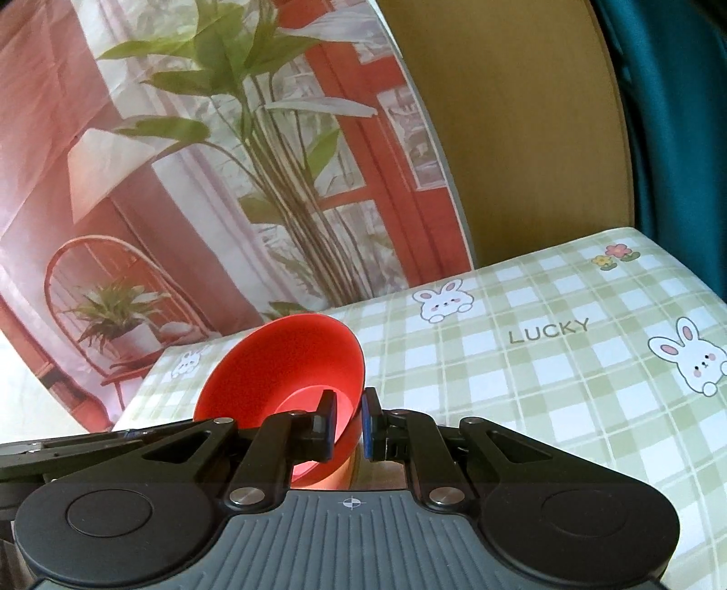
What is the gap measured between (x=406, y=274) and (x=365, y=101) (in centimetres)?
27.1

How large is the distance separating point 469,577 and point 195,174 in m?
0.543

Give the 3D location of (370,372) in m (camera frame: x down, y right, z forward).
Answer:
(0.063, 0.027, 0.384)

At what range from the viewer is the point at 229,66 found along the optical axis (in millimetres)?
347

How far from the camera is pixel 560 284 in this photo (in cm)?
35.9

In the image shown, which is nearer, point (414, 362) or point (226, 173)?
point (414, 362)

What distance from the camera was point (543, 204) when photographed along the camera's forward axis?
445 millimetres

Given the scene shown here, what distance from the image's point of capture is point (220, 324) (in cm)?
65.4

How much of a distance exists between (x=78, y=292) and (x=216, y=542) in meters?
0.793

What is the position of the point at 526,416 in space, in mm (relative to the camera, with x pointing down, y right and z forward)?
(85, 153, 251)

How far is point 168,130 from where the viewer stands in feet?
1.310

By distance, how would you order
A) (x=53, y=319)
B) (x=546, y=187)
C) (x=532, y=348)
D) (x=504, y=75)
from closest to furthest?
(x=532, y=348), (x=504, y=75), (x=546, y=187), (x=53, y=319)

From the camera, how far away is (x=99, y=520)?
39 millimetres

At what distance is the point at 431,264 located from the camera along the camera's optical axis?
1.666 feet

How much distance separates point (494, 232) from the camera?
0.496 meters

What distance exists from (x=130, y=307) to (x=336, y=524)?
733 mm

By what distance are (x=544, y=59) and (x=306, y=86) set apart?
333 mm

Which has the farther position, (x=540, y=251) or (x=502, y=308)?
(x=540, y=251)

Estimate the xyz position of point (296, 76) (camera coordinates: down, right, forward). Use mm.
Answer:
(-313, -64, 358)

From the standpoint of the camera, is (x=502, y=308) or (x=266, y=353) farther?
(x=502, y=308)

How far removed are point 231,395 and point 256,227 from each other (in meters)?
0.377

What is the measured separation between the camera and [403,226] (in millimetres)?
479

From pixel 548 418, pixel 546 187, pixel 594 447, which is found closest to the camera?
pixel 594 447
